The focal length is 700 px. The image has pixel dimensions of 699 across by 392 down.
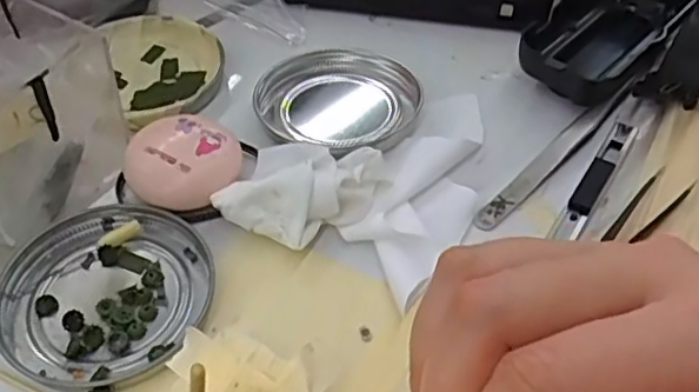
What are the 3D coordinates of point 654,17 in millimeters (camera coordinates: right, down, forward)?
(170, -100, 391)

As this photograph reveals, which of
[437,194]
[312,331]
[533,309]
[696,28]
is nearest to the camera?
[533,309]

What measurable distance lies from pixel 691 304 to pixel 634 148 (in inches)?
8.16

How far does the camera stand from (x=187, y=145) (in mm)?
294

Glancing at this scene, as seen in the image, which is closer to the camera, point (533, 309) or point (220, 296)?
point (533, 309)

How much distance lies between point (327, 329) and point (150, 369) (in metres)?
0.065

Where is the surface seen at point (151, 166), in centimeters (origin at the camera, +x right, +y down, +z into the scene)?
(-8.2, -1.2, 29.0)

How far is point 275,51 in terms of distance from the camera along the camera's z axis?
38.2cm

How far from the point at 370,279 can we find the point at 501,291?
5.23 inches

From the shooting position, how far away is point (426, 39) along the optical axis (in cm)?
39.0

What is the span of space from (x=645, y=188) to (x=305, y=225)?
0.150 metres

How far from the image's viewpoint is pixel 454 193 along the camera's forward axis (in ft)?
1.010

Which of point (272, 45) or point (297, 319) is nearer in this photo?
point (297, 319)

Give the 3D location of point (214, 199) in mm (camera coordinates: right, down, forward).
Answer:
(-55, 1, 285)

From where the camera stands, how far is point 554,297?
0.484 feet

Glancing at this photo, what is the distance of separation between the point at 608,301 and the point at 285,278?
156mm

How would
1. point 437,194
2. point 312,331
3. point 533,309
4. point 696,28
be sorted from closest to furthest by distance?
point 533,309 < point 312,331 < point 437,194 < point 696,28

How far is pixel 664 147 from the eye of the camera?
1.060 ft

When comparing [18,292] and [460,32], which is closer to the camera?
[18,292]

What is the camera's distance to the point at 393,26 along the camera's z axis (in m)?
0.398

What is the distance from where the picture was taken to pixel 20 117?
25.0 centimetres

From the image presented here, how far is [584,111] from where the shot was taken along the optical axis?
0.340 meters

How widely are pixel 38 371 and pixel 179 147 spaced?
101mm
